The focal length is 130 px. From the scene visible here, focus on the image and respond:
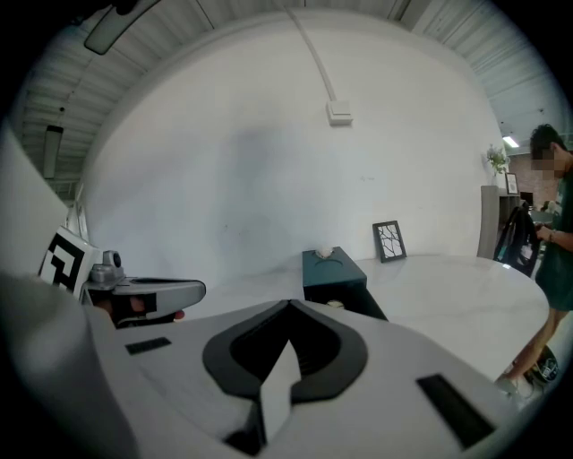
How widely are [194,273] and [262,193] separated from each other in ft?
1.656

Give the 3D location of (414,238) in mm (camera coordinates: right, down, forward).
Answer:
(551, 37, 463)

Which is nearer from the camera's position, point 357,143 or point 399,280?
point 399,280

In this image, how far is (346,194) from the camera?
0.460 m

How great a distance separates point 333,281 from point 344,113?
538 millimetres

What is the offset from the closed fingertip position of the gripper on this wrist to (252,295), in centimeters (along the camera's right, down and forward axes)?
(-10.2, 14.5, 27.6)

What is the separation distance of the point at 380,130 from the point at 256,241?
0.667 meters

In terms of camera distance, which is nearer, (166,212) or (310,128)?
(310,128)

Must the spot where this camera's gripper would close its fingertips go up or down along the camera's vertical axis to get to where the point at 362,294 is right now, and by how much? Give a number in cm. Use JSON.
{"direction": "down", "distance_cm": 8.8}

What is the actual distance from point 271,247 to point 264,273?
0.352ft

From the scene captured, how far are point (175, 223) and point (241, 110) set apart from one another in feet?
1.864

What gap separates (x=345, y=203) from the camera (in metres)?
0.466

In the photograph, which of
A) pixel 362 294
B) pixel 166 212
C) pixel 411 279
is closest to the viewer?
pixel 362 294

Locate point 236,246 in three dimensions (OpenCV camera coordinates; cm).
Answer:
(-20.9, 6.3, 52.3)

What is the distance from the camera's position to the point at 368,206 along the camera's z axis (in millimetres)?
460

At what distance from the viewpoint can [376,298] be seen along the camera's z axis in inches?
11.10

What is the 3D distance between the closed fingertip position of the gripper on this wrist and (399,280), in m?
0.406

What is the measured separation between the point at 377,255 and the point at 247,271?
539 millimetres

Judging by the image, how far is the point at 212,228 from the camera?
0.515 metres

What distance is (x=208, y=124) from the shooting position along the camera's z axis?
434 mm

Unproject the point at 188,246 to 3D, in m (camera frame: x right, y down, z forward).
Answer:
(-0.460, 0.072, 0.536)

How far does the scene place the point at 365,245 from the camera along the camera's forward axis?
0.486m

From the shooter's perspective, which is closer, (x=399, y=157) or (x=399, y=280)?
(x=399, y=280)

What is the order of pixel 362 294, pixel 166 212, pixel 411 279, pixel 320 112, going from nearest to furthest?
1. pixel 362 294
2. pixel 411 279
3. pixel 320 112
4. pixel 166 212

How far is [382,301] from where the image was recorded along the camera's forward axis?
0.263m

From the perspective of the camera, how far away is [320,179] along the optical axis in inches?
18.03

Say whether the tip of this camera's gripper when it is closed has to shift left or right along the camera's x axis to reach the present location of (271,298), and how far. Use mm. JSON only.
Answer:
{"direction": "left", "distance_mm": 41}
